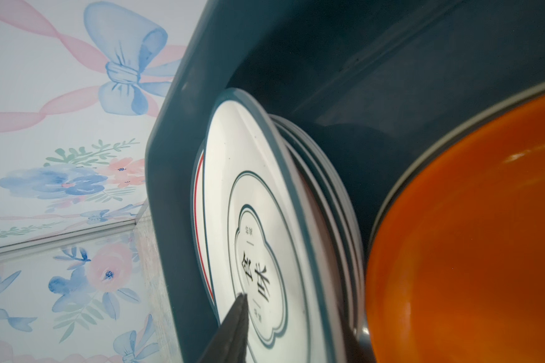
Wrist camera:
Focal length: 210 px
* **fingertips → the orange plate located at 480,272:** 8 cm
